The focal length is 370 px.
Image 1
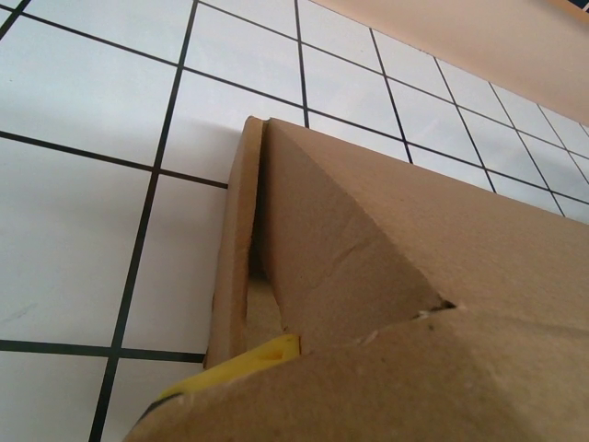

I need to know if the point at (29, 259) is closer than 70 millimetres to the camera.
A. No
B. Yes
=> A. No
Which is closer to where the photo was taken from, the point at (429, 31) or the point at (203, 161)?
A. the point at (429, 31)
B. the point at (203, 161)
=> B. the point at (203, 161)
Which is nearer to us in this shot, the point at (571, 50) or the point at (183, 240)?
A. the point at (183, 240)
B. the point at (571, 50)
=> A. the point at (183, 240)
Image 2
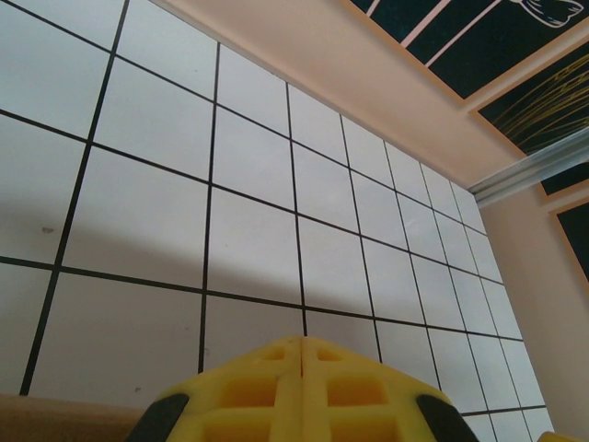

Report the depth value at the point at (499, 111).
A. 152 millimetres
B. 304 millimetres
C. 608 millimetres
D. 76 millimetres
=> C. 608 millimetres
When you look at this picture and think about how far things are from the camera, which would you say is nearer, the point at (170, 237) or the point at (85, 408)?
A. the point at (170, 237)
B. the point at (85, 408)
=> B. the point at (85, 408)
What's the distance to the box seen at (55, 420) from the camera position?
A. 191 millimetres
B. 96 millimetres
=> A. 191 millimetres
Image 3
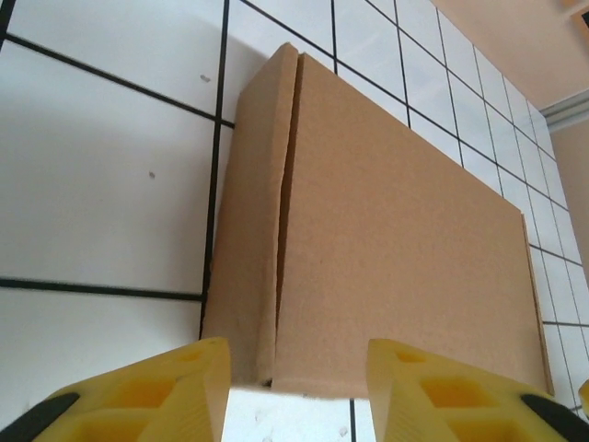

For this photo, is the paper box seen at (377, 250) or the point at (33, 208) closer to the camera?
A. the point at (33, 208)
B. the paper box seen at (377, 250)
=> A. the point at (33, 208)
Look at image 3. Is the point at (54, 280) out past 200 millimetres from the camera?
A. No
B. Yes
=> A. No
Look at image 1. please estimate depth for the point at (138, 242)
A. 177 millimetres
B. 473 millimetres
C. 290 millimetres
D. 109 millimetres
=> A. 177 millimetres
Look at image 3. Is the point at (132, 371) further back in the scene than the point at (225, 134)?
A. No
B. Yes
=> A. No
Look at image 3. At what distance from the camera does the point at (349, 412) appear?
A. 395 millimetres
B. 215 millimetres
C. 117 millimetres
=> B. 215 millimetres
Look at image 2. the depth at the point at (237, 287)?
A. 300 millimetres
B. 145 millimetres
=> A. 300 millimetres
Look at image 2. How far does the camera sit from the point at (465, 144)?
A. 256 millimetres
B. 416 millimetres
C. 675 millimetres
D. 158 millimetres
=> C. 675 millimetres
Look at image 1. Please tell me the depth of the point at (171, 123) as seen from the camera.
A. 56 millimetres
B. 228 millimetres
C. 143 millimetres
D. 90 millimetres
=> B. 228 millimetres
